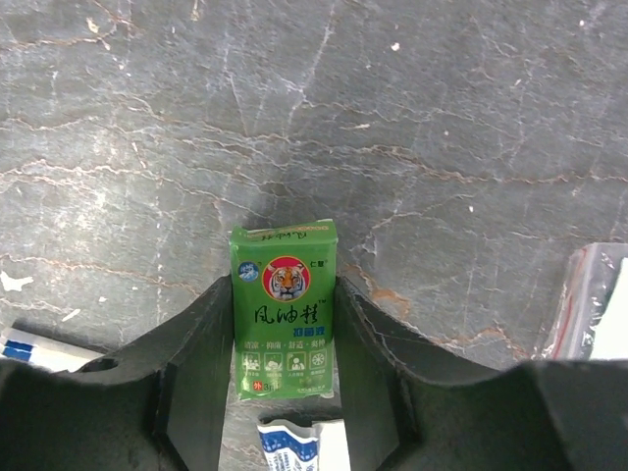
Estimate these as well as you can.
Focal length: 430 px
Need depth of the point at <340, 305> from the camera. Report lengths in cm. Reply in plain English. 12.3cm, roughly.
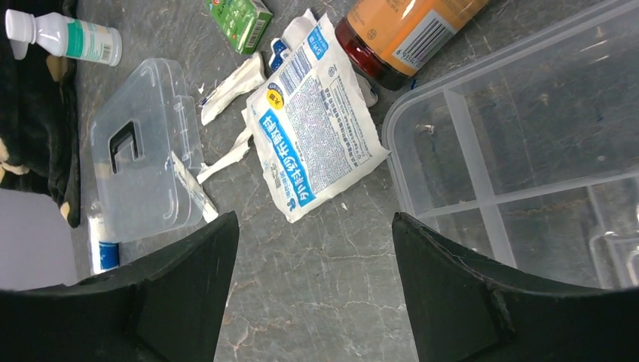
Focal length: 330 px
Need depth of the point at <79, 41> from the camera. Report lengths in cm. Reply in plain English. 36.5cm, roughly.
